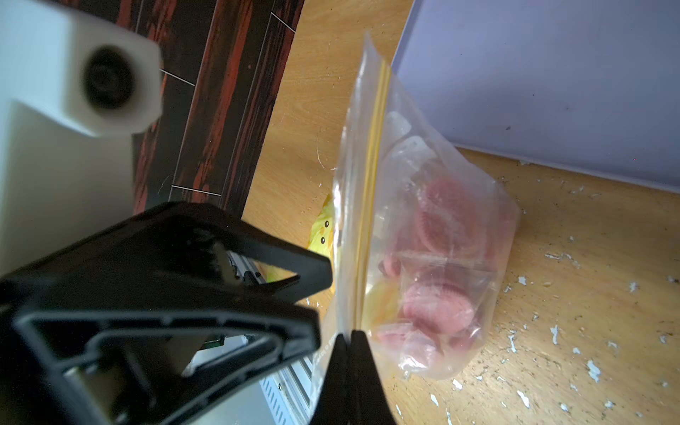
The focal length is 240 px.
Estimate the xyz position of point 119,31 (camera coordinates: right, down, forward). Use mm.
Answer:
(-70, -52, 74)

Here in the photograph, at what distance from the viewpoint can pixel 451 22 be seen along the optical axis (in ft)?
0.876

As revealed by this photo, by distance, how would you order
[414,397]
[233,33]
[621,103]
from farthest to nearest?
[233,33], [414,397], [621,103]

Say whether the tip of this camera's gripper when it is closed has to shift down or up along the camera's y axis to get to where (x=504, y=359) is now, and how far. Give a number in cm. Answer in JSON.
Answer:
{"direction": "down", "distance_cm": 6.0}

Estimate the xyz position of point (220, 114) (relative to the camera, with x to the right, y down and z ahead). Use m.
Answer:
(-0.316, -0.230, 0.604)

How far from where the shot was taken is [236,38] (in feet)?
1.878

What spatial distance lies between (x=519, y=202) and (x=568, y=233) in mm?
38

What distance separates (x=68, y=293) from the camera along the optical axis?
0.063 meters

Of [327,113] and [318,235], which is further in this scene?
[327,113]

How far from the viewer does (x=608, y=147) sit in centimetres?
16.4

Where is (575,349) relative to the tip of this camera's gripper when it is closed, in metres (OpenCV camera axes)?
(0.158, 0.038, 0.067)

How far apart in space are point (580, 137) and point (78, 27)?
27.1 cm

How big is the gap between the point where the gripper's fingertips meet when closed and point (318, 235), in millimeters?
207

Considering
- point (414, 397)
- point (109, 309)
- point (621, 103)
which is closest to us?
point (109, 309)

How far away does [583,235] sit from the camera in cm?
16.8

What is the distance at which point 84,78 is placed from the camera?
68 mm

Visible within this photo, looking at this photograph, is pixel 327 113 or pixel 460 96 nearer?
pixel 460 96

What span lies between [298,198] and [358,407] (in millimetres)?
401

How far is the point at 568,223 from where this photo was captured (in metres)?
0.174

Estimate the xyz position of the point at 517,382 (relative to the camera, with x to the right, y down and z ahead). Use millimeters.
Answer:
(132, 122, 181)

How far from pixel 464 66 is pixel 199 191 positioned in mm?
649

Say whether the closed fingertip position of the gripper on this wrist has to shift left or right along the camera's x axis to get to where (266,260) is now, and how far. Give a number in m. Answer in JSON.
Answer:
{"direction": "left", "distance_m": 0.038}

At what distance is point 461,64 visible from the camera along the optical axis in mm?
251

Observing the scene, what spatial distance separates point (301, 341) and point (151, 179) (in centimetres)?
66.6

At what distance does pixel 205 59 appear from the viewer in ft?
1.809

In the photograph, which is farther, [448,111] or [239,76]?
[239,76]

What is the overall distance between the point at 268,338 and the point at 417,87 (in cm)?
29.5
